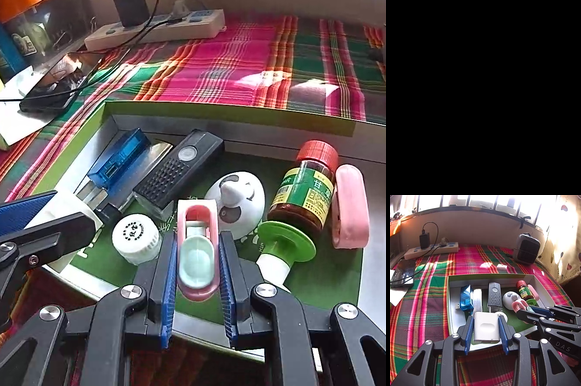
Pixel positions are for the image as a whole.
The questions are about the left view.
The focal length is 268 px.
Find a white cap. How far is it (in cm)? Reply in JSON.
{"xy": [135, 238], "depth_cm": 14.7}
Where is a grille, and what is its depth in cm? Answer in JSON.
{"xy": [179, 168], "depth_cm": 17.0}
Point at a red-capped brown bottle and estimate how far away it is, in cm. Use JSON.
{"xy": [308, 184], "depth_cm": 13.3}
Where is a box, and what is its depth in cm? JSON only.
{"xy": [239, 133], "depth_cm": 19.5}
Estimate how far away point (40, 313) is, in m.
0.063
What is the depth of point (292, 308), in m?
0.069
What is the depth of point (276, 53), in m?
0.301
